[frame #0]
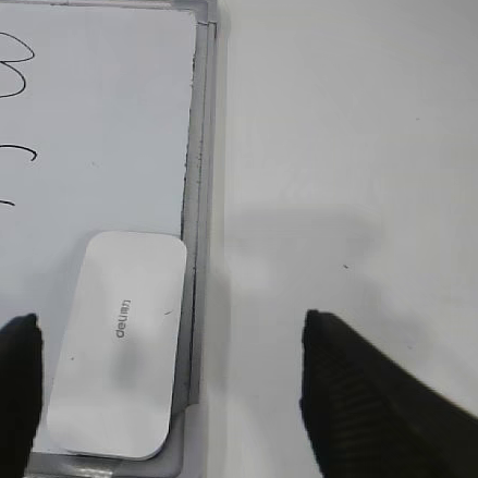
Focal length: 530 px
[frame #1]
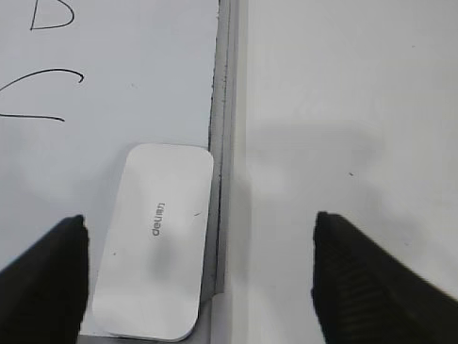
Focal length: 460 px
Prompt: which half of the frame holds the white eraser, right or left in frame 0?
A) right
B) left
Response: B) left

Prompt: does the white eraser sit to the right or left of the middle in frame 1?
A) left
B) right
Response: A) left

